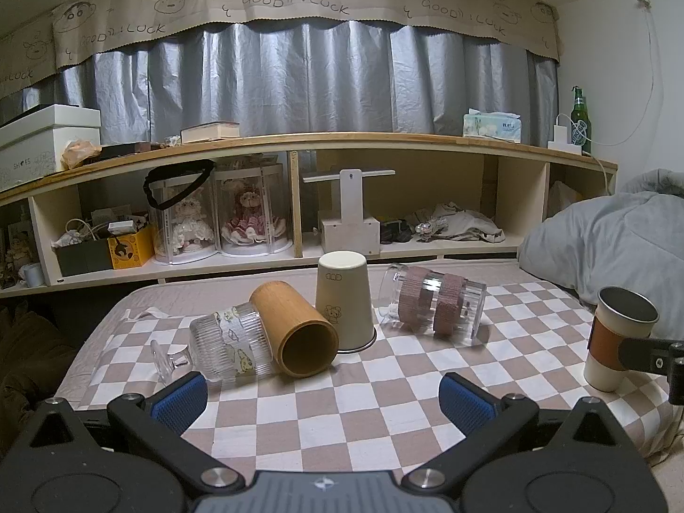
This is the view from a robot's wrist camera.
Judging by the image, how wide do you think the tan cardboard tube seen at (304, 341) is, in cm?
~6.1cm
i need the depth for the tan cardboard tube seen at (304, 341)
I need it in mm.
~407mm
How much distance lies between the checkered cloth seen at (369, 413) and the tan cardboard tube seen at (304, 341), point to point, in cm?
~12.2cm
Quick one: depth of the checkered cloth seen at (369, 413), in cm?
~32.5cm
